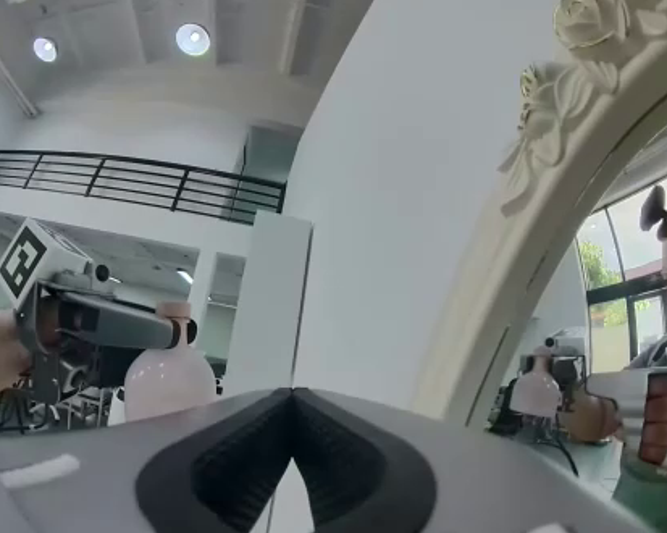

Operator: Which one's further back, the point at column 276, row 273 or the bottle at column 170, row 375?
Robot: the point at column 276, row 273
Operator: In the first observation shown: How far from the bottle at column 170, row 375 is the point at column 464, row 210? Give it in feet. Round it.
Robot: 1 ft
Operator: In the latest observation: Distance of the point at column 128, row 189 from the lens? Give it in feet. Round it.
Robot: 9 ft
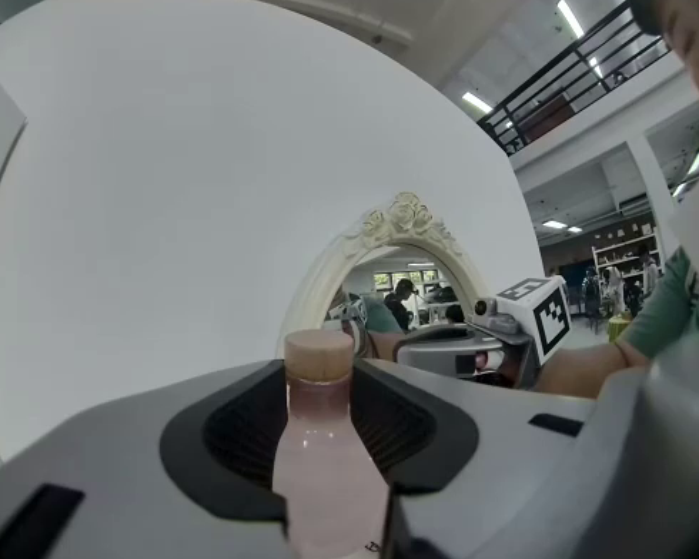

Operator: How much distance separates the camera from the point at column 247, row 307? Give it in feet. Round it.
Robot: 1 ft
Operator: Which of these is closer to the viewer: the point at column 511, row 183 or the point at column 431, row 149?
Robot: the point at column 431, row 149
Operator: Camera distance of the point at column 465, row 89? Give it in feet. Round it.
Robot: 11 ft
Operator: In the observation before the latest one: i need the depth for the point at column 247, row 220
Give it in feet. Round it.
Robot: 11 ft
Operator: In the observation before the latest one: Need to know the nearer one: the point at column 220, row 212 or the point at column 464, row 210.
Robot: the point at column 464, row 210
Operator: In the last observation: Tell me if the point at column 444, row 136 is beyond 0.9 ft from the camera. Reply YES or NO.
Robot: YES
